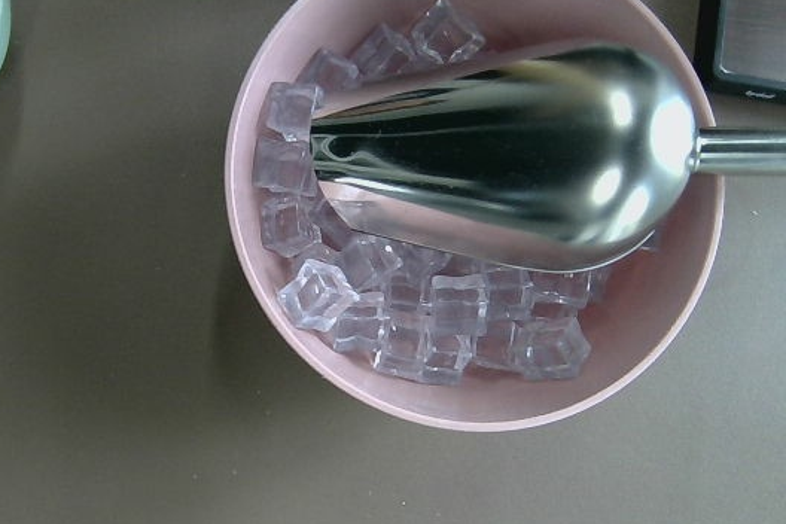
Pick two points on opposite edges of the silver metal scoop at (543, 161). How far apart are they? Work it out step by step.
Physical span ≈ 15.1 cm
Opposite edges: (330, 201), (721, 129)
Span in pixels = √((721 - 330)² + (201 - 129)²) = 398 px
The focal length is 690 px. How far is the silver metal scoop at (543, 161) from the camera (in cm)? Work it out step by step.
Distance from the camera = focal length · physical span / span in pixels = 690 · 15.1 / 398 = 26.2 cm
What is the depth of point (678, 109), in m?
0.25
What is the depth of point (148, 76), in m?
0.36
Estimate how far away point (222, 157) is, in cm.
35.9
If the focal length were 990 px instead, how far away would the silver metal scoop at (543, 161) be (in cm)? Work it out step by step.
Distance from the camera = focal length · physical span / span in pixels = 990 · 15.1 / 398 = 37.6 cm
